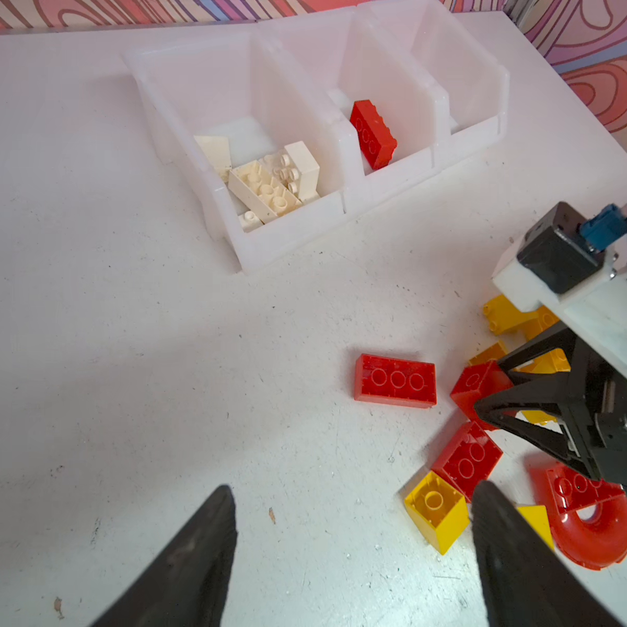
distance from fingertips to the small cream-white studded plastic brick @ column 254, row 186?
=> That's about 11.2in.
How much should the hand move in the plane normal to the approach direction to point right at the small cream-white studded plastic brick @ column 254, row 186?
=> Move 3.2in to the left and 1.5in up.
